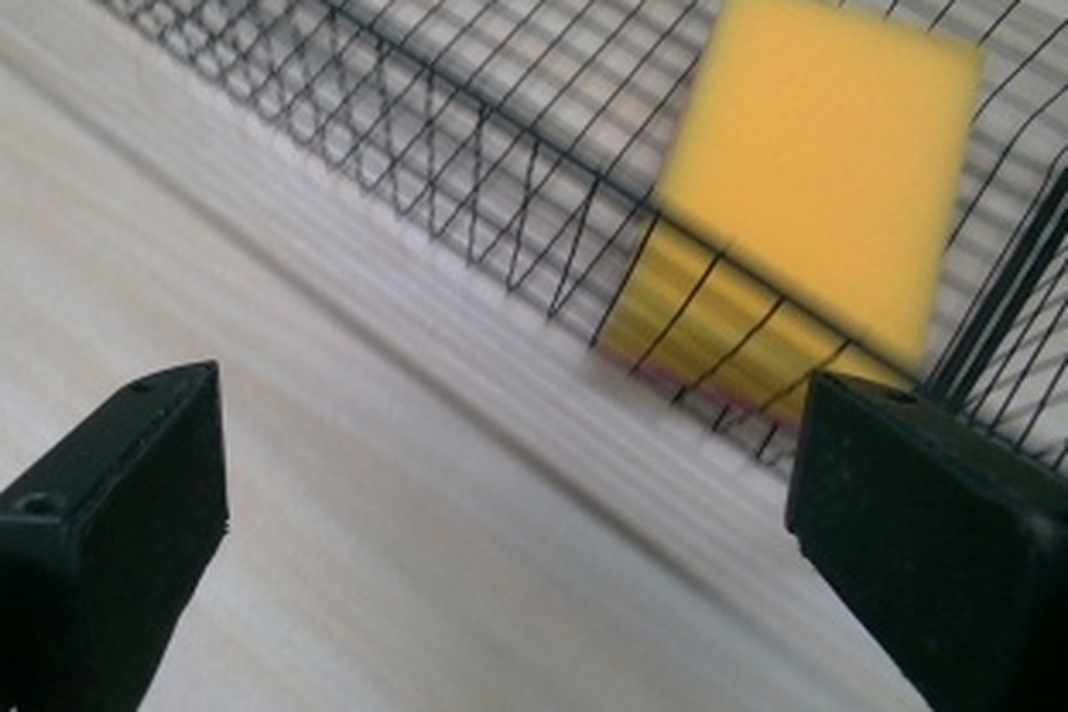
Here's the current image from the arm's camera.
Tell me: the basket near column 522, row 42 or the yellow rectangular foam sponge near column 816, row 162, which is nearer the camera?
The yellow rectangular foam sponge is closest.
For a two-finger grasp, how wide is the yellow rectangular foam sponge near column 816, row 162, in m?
Something like 0.064 meters.
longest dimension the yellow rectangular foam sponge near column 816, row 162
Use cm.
About 10.5 centimeters.
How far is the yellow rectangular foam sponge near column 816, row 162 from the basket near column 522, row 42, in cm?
Roughly 10.3 centimeters.
